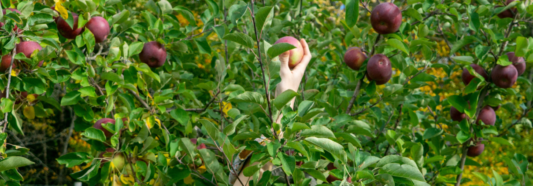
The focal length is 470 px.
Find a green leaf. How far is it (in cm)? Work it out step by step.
Position in the image: (402, 171)
Opposite edges: (381, 167), (423, 176)
Apparent size = sqrt((423 - 381)^2 + (176 - 167)^2) = 43 px
Physical size: about 8.5 cm
Distance from the camera = focal length * physical size / apparent size = 470 * 8.5 / 43 = 92.9 cm
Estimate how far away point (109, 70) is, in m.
1.298
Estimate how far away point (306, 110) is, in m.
1.150
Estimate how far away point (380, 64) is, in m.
1.316
